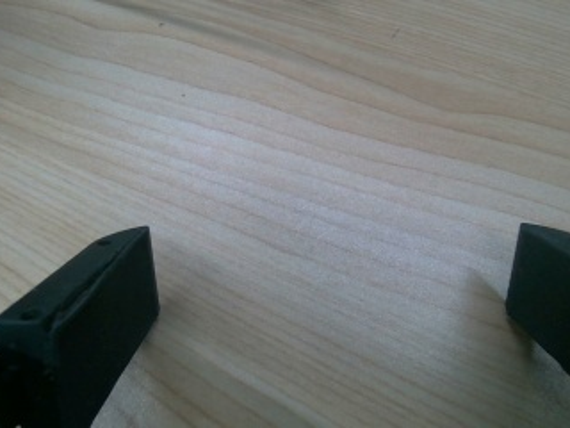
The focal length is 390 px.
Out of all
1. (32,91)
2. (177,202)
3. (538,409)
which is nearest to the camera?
(538,409)

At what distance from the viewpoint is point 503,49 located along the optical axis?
140 mm

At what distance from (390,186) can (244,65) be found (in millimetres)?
69

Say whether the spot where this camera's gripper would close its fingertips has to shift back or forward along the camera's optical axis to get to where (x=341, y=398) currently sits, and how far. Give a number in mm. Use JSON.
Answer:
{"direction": "back", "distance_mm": 24}

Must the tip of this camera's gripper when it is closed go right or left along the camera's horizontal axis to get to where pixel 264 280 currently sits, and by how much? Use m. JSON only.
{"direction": "left", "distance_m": 0.017}

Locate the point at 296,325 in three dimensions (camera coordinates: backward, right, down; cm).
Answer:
(-9.6, 0.3, 2.8)

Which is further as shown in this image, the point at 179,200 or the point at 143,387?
the point at 179,200

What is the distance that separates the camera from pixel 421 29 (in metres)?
0.146

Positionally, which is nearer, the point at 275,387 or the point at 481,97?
the point at 275,387

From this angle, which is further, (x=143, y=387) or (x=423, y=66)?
(x=423, y=66)

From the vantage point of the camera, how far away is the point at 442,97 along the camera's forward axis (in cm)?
13.0

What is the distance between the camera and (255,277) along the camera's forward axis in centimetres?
10.2

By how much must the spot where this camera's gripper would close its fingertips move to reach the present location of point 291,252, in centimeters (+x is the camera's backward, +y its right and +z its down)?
(0.7, -1.0, 0.4)

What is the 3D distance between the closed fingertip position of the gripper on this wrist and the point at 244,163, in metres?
0.033

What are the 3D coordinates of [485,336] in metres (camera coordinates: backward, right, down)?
(-0.093, 0.049, 0.030)

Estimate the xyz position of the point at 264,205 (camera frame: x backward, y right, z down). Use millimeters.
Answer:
(-112, -6, -2)

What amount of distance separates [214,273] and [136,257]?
0.030 metres

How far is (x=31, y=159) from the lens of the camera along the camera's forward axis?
12.1 centimetres

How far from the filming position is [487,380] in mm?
89

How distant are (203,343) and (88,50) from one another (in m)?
0.116

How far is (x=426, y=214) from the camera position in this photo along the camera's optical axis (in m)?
0.109

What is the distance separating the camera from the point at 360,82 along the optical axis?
0.133 metres

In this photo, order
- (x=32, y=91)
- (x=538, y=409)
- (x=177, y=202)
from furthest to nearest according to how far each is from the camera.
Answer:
(x=32, y=91)
(x=177, y=202)
(x=538, y=409)

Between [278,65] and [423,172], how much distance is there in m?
0.064

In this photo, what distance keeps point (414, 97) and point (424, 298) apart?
70 mm

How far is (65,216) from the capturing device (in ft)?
0.366

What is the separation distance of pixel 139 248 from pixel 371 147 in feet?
0.249
